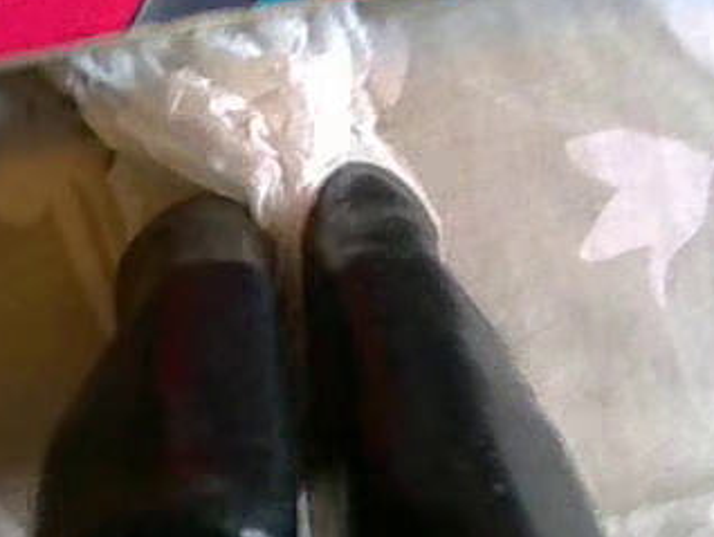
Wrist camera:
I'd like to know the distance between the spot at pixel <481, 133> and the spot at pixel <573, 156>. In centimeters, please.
About 1.5 centimetres.

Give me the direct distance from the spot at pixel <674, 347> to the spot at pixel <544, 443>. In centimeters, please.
About 6.8 centimetres.

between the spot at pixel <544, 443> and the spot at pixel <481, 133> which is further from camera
The spot at pixel <481, 133>.

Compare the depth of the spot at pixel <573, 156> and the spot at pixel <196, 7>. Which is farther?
The spot at pixel <573, 156>.

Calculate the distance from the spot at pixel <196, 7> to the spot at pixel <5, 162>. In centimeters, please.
About 2.6 centimetres.

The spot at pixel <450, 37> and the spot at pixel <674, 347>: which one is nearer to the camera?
The spot at pixel <450, 37>.

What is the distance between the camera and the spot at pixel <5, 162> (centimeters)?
About 9.0 centimetres.

